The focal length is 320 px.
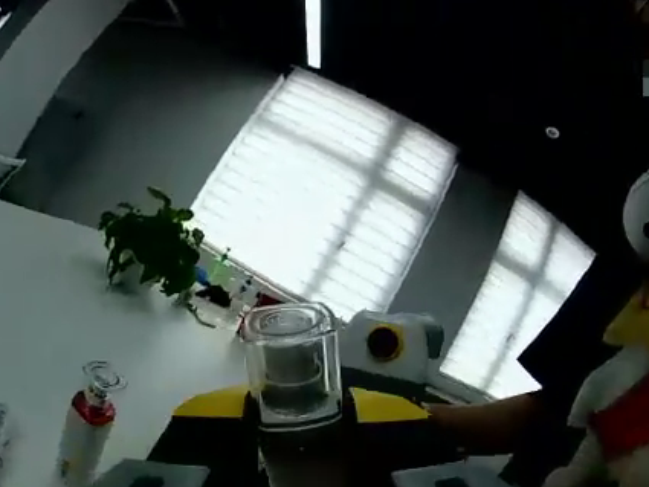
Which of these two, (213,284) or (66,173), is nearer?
(213,284)

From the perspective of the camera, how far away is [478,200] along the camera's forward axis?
104.13 inches

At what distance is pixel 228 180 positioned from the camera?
2580 mm

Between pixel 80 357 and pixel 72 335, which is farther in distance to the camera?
pixel 72 335

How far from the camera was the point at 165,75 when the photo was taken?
258.4 centimetres

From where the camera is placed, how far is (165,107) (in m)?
2.538

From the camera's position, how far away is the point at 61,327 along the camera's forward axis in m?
0.465

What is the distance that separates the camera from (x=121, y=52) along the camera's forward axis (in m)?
2.588

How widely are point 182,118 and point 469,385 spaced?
350.4 centimetres

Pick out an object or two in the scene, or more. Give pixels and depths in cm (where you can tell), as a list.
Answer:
- clear cap (107, 377)
- clear-capped bottle (290, 364)
- potted green plant (156, 245): 88.0 cm

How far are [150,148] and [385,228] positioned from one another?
2159mm

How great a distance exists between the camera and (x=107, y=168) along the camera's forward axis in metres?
2.407

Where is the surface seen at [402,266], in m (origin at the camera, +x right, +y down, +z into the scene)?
(0.640, 0.186, 2.598)

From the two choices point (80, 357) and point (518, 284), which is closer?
point (80, 357)

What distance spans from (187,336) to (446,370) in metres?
2.304

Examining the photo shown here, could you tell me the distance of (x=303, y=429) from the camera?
0.095 metres

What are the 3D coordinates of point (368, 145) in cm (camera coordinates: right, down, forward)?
(39.2, -84.6, 270.4)

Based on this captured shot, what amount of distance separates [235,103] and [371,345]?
2.851 m
